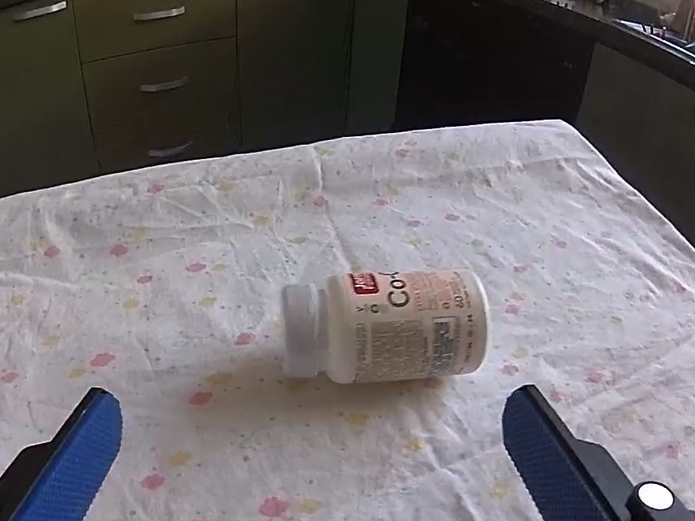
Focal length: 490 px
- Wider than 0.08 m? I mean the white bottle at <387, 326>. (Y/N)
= N
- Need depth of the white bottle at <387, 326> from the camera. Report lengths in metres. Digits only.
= 0.181
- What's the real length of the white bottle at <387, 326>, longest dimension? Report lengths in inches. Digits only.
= 3.2
